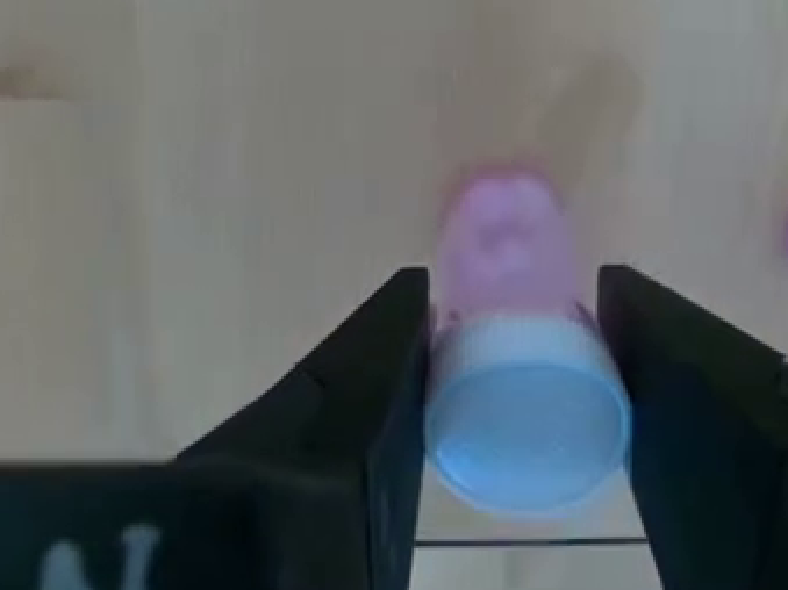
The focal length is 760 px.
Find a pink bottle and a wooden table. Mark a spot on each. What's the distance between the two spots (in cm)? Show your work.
Pink bottle: at (512, 317), depth ≈ 8.9 cm
Wooden table: at (159, 26), depth ≈ 13.3 cm
Gap in the image plane ≈ 7.2 cm
Depth gap = 13.3 - 8.9 = 4.4 cm
Straight-line distance = sqrt(gap in the image plane^2 + depth gap^2) = sqrt(7.2^2 + 4.4^2) = 8.4 cm
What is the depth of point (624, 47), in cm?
14.0
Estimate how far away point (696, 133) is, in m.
0.147
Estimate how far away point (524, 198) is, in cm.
14.3
